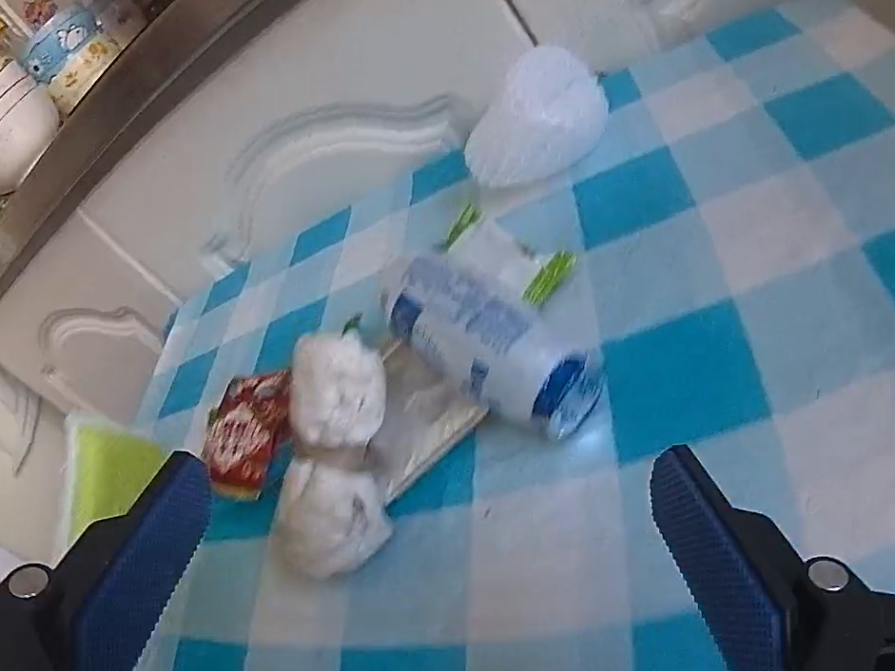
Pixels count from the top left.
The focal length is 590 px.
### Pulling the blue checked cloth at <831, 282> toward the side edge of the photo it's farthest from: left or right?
Left

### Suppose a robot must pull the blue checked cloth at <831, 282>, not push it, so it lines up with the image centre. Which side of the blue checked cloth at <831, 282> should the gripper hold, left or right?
Left

